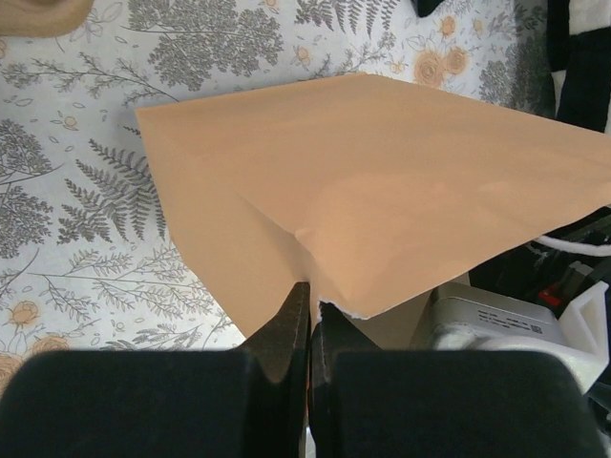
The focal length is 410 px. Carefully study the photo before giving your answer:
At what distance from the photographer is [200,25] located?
356mm

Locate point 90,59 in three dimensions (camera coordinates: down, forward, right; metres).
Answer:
(-0.134, 0.329, -0.170)

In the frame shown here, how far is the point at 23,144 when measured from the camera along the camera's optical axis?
0.322 m

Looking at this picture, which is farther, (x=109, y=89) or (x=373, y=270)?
(x=109, y=89)

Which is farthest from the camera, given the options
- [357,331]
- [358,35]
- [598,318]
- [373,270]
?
[358,35]

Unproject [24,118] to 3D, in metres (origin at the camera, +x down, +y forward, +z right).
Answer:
(-0.084, 0.319, -0.214)

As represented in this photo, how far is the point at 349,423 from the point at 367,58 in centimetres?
43.9

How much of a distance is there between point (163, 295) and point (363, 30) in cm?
32.7

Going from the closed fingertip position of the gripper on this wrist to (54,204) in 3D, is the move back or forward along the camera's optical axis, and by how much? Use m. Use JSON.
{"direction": "forward", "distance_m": 0.188}

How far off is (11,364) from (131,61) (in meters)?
0.270

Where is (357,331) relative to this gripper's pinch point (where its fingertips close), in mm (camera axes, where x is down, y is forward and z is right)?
(3, -56, 9)

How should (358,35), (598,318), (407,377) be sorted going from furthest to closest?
(358,35)
(598,318)
(407,377)

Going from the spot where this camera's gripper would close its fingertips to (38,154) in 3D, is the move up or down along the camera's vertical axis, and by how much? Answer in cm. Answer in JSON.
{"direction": "up", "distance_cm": 7.9}

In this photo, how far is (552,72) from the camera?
19.44 inches

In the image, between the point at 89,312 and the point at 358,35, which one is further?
the point at 358,35

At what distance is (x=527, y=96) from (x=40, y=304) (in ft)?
1.933

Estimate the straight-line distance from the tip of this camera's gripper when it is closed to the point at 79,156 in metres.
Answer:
0.277

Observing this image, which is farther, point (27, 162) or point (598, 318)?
point (27, 162)

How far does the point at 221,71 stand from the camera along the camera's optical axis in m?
0.369

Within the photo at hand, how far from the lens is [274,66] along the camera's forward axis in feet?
1.270

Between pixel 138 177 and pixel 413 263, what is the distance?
0.979ft

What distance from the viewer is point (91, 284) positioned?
1.176ft

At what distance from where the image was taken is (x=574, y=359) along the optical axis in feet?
0.467

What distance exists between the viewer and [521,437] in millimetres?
29

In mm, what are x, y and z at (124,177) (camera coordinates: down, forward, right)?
(-43, 354, -153)

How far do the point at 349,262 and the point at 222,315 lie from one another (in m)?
0.311

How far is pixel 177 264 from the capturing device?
1.265 feet
